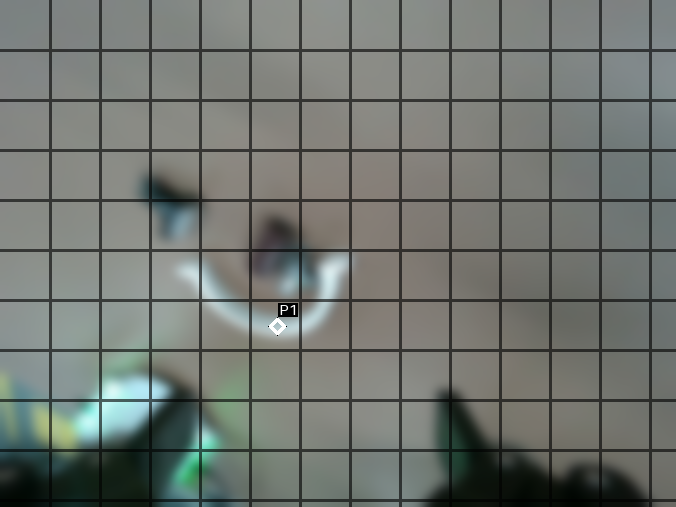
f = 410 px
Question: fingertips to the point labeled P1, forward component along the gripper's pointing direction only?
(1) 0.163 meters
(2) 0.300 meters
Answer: (2) 0.300 meters

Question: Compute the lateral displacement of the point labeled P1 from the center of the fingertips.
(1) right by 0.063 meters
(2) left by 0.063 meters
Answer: (2) left by 0.063 meters

